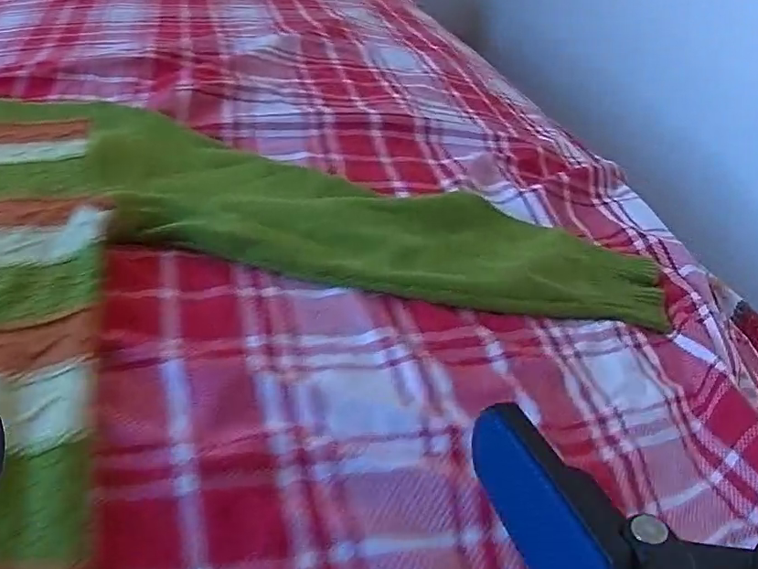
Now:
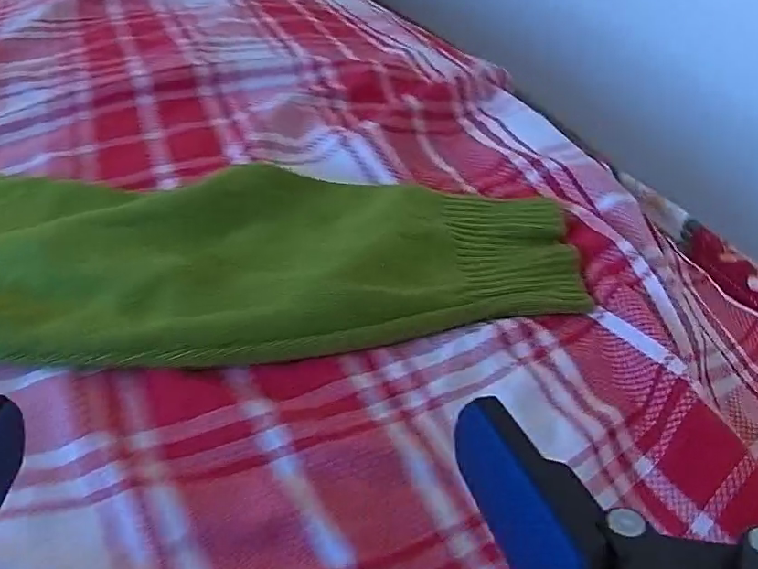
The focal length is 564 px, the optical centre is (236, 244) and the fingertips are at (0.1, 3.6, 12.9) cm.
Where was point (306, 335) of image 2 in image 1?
[509, 298]
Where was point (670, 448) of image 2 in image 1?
[713, 414]
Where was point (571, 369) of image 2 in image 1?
[655, 358]
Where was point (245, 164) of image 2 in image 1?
[458, 192]
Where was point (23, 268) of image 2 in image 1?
[314, 223]
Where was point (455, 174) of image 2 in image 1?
[588, 232]
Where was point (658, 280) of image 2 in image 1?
[715, 322]
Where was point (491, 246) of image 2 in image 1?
[612, 278]
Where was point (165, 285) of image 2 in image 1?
[417, 253]
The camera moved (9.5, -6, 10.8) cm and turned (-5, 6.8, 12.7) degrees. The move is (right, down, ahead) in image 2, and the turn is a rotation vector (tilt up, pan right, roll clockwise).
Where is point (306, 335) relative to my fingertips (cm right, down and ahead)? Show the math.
Match in image 1: (509, 298)
Lens distortion: significant, but it mostly cancels in the depth
With the camera's turn undone = (509, 298) rotated by (5, -6.8, -12.7) degrees = (431, 196)
Shift in y = 196 - 335 = -139 px
Pixels from centre = 196 - 244 = -48 px
Depth = (focal length * move down - pixels from centre * move ahead) / shift = (564 * (-6) - (-48) * 10.8) / (-139) = (-3384 - (-518.4)) / (-139) = -2865.6 / (-139) = 20.6 cm
Right of the camera = (x - centre x) * depth / focal length = (306 - 236) * 20.6 / 564 = 2.6 cm
Down from the camera = (y - centre y) * depth / focal length = (335 - 244) * 20.6 / 564 = 3.3 cm
From the fingertips = (right, down, depth) - fingertips = (2.6, 3.3, 20.6) - (0.1, 3.6, 12.9) = (2.5, -0.3, 7.7) cm
Between the fingers? no
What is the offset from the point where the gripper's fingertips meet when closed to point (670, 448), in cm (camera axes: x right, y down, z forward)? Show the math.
Match in image 1: (713, 414)
Lens distortion: too large to triangulate
Depth by eye ~ 15.2 cm
Right of the camera ~ 16.1 cm
Down from the camera ~ 7.6 cm
From the fingertips = (right, down, depth) - fingertips = (16.1, 7.6, 15.2) - (0.1, 3.6, 12.9) = (16.0, 4.0, 2.3) cm
Between the fingers? no
